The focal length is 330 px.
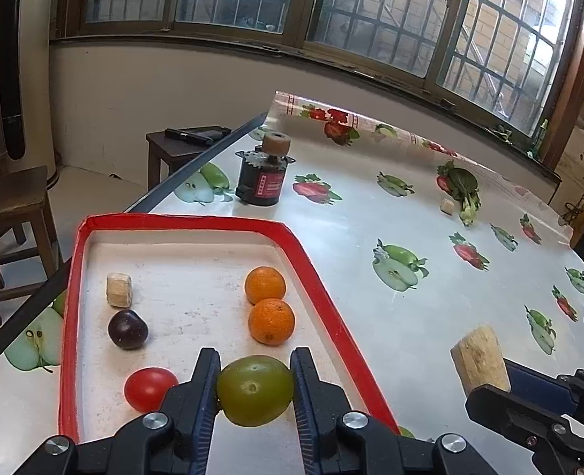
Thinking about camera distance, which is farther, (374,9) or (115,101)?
(115,101)

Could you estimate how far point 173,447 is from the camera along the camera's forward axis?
0.219 feet

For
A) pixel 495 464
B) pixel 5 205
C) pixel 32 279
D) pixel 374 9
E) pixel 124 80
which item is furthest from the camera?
pixel 124 80

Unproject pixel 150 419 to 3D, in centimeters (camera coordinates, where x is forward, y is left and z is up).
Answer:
(7.1, 3.7, -4.7)

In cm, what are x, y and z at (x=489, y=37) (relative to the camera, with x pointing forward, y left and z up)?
(117.6, -98.6, 99.2)

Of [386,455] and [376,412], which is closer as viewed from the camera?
[386,455]

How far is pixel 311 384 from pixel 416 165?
682 millimetres

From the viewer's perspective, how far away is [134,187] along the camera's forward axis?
5.789 feet

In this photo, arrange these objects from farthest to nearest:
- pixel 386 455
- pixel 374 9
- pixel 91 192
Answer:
1. pixel 91 192
2. pixel 374 9
3. pixel 386 455

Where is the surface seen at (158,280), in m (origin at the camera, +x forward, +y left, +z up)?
(0.265, 0.114, -0.035)

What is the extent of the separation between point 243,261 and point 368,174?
1.247 feet

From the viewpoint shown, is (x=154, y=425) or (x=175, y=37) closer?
(x=154, y=425)

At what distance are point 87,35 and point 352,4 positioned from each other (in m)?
1.374

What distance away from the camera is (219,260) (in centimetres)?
31.0

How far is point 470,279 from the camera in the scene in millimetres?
423

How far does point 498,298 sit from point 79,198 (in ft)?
6.272

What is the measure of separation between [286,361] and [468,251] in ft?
1.283

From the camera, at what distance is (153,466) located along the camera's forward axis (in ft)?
0.193

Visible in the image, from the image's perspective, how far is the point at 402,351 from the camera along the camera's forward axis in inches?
11.38

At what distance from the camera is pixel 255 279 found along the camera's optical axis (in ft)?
0.886

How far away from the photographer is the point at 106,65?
1391 millimetres

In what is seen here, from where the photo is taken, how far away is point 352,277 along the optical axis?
1.176 feet

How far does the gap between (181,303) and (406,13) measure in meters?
1.627
